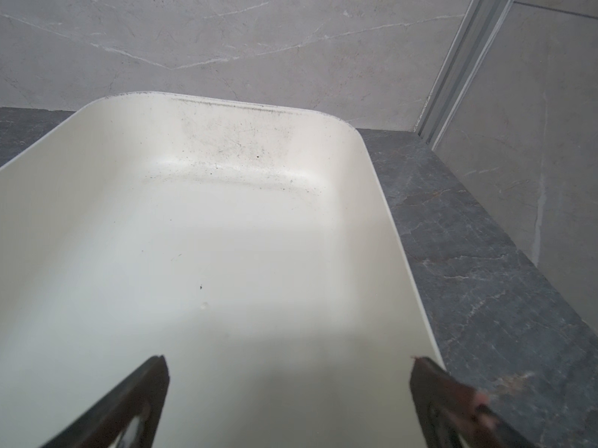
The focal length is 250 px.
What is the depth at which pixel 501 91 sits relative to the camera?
37.2 cm

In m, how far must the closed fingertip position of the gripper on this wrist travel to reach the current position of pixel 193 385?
0.094

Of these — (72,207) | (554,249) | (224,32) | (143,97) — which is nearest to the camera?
(72,207)

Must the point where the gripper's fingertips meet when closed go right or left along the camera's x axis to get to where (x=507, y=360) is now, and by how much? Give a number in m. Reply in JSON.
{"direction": "right", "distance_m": 0.159}

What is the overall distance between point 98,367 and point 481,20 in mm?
576

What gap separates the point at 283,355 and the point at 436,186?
0.952 ft

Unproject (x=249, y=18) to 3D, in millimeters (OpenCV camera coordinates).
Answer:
(-68, -262, 341)

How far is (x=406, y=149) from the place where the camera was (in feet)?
1.311

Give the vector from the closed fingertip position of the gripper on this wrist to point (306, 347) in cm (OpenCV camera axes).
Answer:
(0.7, 2.9, 7.9)

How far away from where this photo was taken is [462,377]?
0.180m

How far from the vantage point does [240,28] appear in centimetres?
34.6

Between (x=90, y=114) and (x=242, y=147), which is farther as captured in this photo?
(x=242, y=147)

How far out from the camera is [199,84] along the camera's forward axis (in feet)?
1.255

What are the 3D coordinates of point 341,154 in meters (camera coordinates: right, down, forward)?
(0.047, -0.074, 0.284)

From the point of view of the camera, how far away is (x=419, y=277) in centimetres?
23.2

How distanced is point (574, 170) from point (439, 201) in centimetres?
14.2

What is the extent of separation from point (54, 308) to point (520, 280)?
0.394m

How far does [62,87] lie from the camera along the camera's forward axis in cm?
36.0

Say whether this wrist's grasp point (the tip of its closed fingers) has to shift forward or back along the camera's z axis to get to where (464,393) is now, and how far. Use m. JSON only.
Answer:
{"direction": "back", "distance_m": 0.017}

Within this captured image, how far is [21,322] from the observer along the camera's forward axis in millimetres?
162

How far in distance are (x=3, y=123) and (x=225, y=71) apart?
29.0 centimetres

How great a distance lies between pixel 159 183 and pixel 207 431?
224 mm

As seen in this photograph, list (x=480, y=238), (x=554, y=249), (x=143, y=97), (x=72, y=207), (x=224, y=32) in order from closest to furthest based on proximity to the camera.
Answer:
(x=72, y=207)
(x=143, y=97)
(x=480, y=238)
(x=554, y=249)
(x=224, y=32)

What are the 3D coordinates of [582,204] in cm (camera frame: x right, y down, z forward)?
(31.1, -2.1, 28.3)

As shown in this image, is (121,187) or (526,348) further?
(121,187)

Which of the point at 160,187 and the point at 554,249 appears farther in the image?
the point at 554,249

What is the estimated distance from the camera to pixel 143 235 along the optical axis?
0.221m
